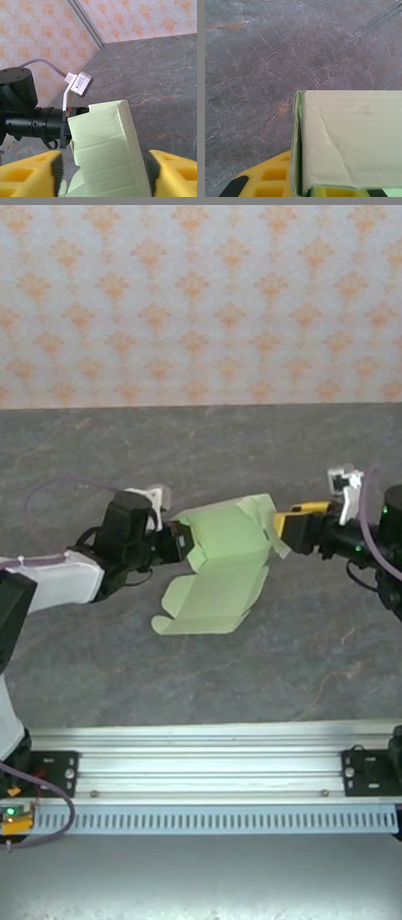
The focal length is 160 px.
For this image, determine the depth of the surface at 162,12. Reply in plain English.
Estimated at 19.7 in.

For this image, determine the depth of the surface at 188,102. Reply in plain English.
Estimated at 12.9 in.

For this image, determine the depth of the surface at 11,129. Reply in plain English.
Estimated at 11.1 in.

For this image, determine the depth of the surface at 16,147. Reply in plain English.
Estimated at 25.0 in.

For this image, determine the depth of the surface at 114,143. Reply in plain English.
Estimated at 5.2 in.

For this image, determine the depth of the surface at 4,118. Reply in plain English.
Estimated at 10.9 in.

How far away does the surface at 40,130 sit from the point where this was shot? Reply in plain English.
It's about 10.9 in away.

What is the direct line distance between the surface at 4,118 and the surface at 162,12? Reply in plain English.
Estimated: 20.8 in.

